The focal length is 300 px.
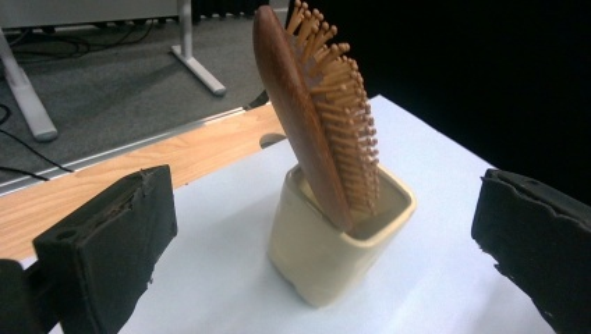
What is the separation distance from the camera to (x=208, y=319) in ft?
0.794

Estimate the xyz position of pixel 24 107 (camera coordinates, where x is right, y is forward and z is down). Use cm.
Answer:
(-105.3, 116.6, -23.1)

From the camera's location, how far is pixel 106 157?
3.708 ft

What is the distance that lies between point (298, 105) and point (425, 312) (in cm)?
25.5

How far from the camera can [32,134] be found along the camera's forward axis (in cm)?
110.5

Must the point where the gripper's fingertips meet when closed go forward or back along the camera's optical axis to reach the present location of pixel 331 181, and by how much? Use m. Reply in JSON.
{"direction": "forward", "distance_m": 0.038}

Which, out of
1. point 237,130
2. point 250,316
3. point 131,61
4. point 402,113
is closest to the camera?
point 250,316

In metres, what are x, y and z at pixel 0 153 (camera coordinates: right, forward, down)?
(-1.039, 1.059, -0.048)

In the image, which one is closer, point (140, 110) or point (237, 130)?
point (237, 130)

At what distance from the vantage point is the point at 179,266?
0.875ft

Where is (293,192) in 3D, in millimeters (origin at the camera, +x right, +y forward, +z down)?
(-2, 211, 18)

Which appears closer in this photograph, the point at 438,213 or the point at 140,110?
the point at 438,213

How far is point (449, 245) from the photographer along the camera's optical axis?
1.132 feet

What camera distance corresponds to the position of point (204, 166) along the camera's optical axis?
37.7cm

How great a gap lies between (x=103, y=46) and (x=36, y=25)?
1.416ft

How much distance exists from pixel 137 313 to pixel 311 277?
0.456 ft

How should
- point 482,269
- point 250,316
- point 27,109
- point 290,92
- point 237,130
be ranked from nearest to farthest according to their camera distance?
point 290,92 < point 250,316 < point 482,269 < point 237,130 < point 27,109

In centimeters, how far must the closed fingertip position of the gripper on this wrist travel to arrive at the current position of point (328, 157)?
3.3

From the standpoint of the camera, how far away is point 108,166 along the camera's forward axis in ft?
1.149

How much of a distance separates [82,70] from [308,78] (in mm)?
1753

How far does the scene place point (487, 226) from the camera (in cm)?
8.2

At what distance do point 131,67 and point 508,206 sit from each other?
1.812 metres

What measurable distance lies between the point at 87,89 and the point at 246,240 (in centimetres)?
147.1

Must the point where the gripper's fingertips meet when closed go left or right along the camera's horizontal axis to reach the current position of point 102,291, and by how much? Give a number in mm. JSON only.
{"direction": "left", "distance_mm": 48}

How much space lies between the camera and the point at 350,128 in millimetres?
139

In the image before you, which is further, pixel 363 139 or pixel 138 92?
pixel 138 92

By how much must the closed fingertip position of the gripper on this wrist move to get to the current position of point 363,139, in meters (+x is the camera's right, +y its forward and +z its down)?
(0.022, 0.030, -0.020)
